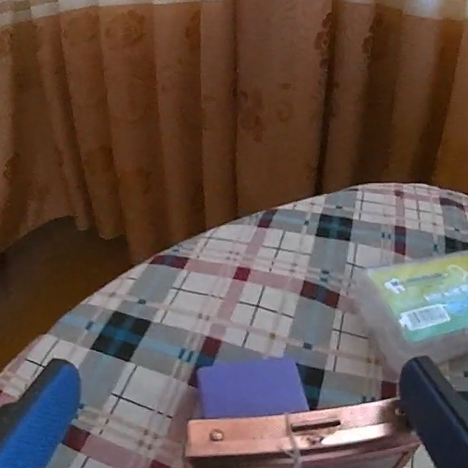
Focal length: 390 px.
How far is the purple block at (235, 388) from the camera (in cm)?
14.6
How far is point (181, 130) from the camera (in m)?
0.661
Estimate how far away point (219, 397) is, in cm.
13.3
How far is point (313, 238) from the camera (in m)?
0.218
